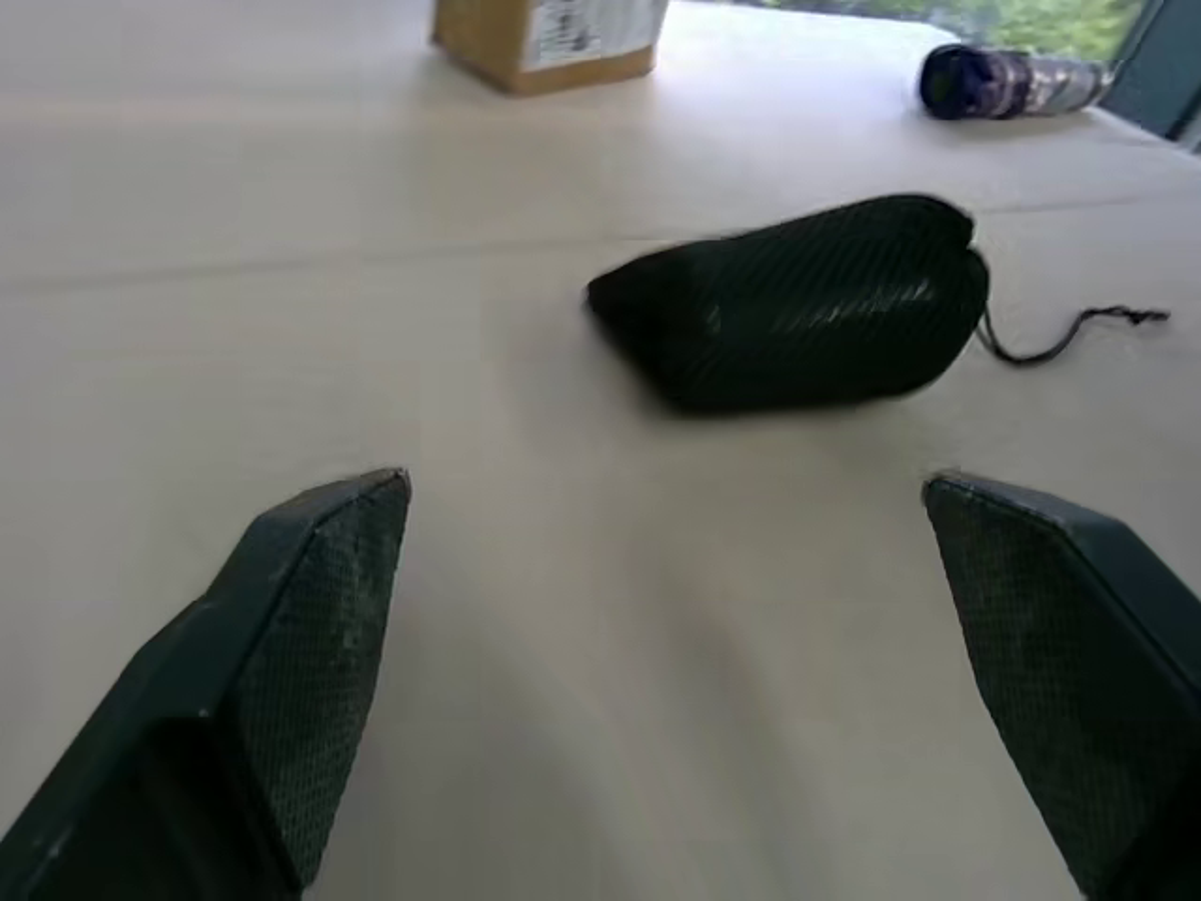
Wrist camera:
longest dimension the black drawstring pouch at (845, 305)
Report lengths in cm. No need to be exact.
11
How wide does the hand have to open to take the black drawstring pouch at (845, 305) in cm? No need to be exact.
5
